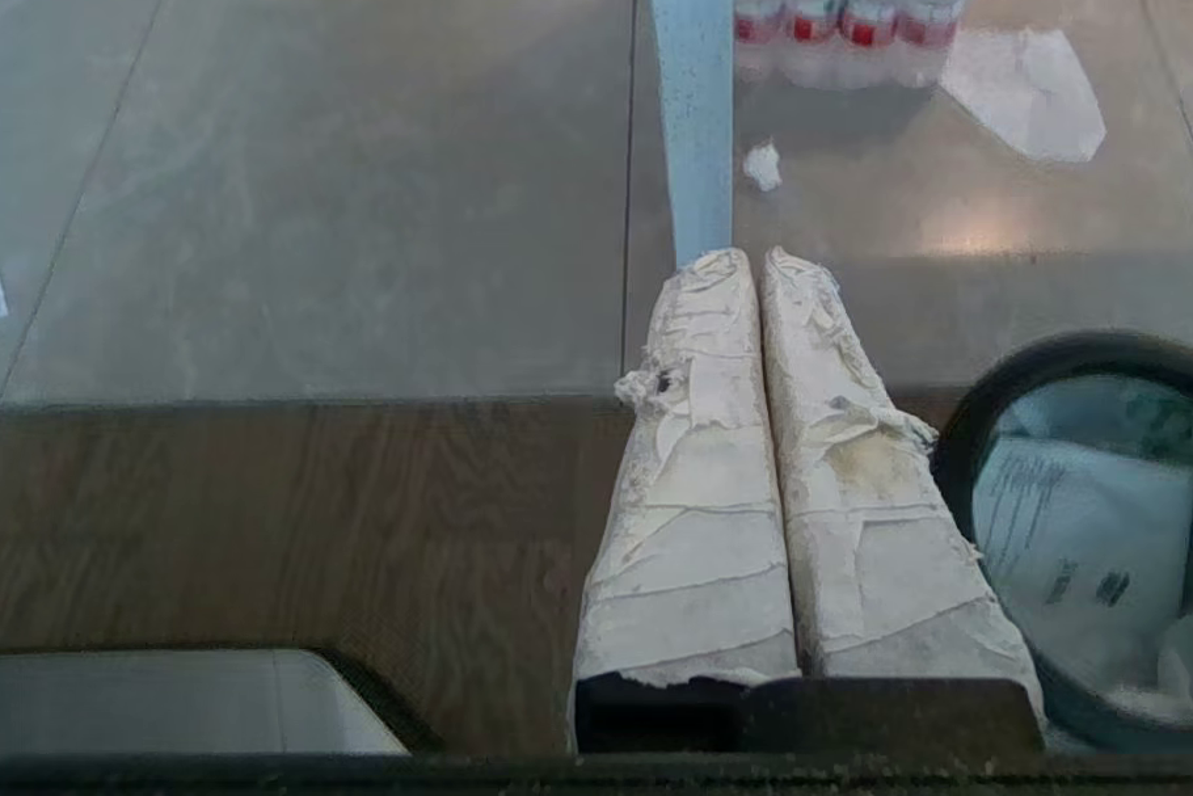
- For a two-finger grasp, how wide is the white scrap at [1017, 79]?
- It's about 16.5 centimetres across.
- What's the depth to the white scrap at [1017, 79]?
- 97.7 centimetres.
